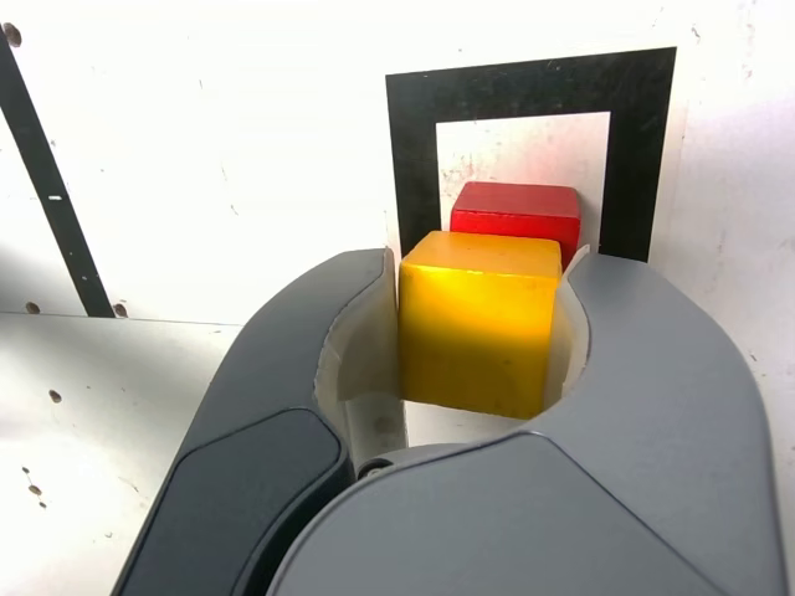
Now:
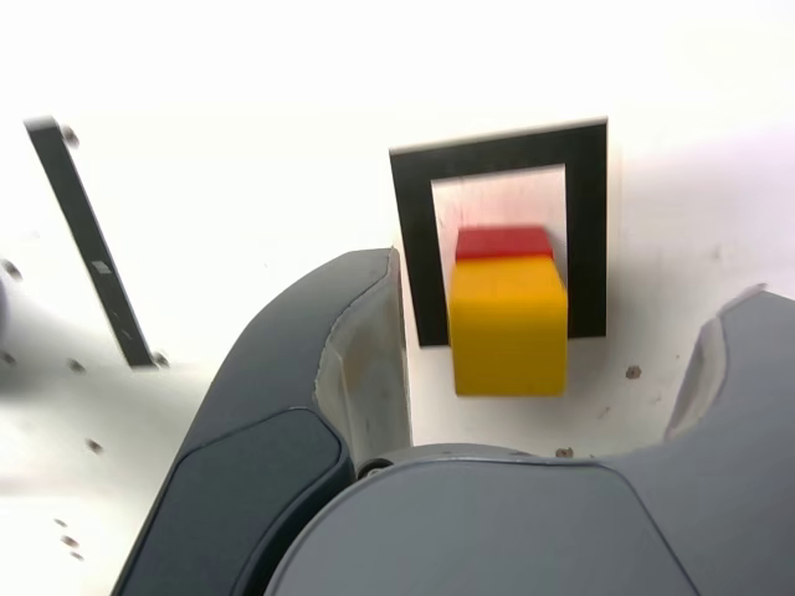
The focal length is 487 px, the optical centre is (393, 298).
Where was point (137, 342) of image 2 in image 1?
[93, 285]
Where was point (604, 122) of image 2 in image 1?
[670, 56]
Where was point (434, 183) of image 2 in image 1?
[439, 124]
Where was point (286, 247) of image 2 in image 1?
[259, 192]
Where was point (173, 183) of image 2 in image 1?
[131, 102]
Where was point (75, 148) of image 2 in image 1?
[17, 46]
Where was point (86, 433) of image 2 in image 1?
[46, 381]
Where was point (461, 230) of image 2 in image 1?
[468, 185]
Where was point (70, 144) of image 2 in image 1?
[12, 43]
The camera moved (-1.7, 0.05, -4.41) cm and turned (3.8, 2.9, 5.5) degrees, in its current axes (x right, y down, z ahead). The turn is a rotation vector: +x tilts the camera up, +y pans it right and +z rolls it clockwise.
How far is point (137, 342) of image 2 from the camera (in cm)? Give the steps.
Same point in image 1: (93, 285)
Lens distortion: small
Corrected for the turn = (93, 285) rotated by (-3.8, -2.9, -5.5) degrees = (59, 348)
Disparity in x = 59 − 137 = -78 px
Pixels from centre = 59 − 393 = -334 px
Depth = (focal length × move right − pixels from centre × move ahead) ÷ disparity = (487 × (-1.7) − (-334) × (-4.41)) ÷ (-78) = (-827.9 − 1472.94) ÷ (-78) = -2300.84 ÷ (-78) = 29.5 cm
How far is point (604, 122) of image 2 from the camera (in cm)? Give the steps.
Same point in image 1: (670, 56)
Lens distortion: small
Corrected for the turn = (670, 56) rotated by (-3.8, -2.9, -5.5) degrees = (609, 78)
Disparity in y = 78 − 122 = -44 px
Pixels from centre = 78 − 298 = -220 px
Depth = (focal length × move down − pixels from centre × move ahead) ÷ disparity = (487 × 0.05 − (-220) × (-4.41)) ÷ (-44) = (24.35 − 970.2) ÷ (-44) = -945.85 ÷ (-44) = 21.5 cm
